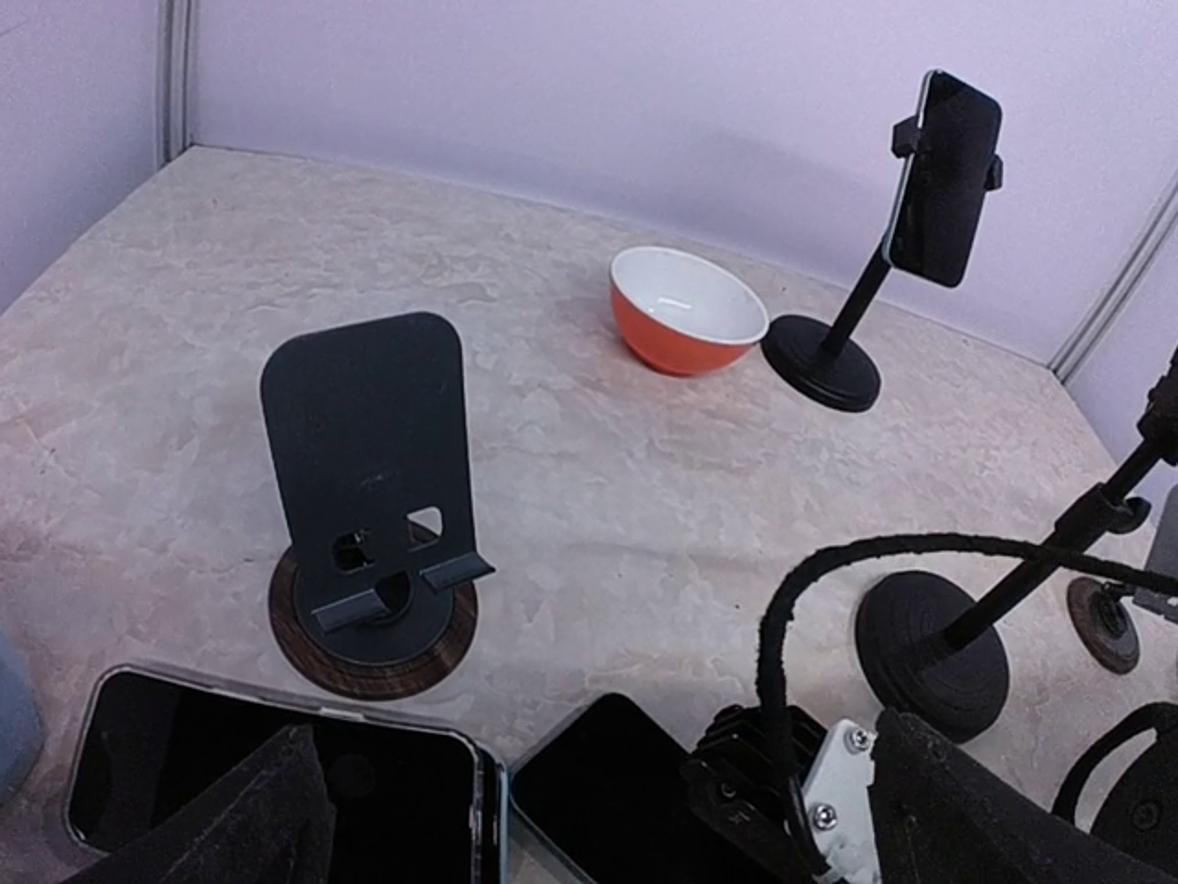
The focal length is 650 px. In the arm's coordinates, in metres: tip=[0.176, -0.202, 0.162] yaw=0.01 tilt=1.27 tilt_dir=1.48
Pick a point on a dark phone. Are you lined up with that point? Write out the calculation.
Dark phone: pixel (161, 737)
Going straight down, the gripper lands at: (474, 872)
Gap right in the picture ≈ -0.118 m
Gap up in the picture ≈ 0.025 m
Picture right, in the arm's axes = (cos(yaw), sin(yaw)) = (cos(0.01), sin(0.01)) = (1.000, 0.010)
Picture up, in the arm's axes = (-sin(yaw), cos(yaw)) = (-0.010, 1.000)
Move = gap right × picture right + gap up × picture up = -0.118 × (1.000, 0.010) + 0.025 × (-0.010, 1.000) = (-0.118, 0.024) m
New position = tip + move = (0.176, -0.202) + (-0.118, 0.024) = (0.058, -0.178) m
Distance to move = √((-0.118)² + 0.024²) = 0.120 m
Lined up (within 0.02 m)? 0.120 ≥ 0.02, so no
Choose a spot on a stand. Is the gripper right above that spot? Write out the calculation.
Stand: pixel (934, 663)
Going straight down, the gripper lands at: (474, 872)
Gap right in the picture ≈ 0.240 m
Gap up in the picture ≈ 0.105 m
Picture right, in the arm's axes = (cos(yaw), sin(yaw)) = (cos(0.01), sin(0.01)) = (1.000, 0.010)
Picture up, in the arm's axes = (-sin(yaw), cos(yaw)) = (-0.010, 1.000)
Move = gap right × picture right + gap up × picture up = 0.240 × (1.000, 0.010) + 0.105 × (-0.010, 1.000) = (0.239, 0.107) m
New position = tip + move = (0.176, -0.202) + (0.239, 0.107) = (0.415, -0.095) m
Distance to move = √(0.239² + 0.107²) = 0.262 m
Lined up (within 0.02 m)? 0.262 ≥ 0.02, so no
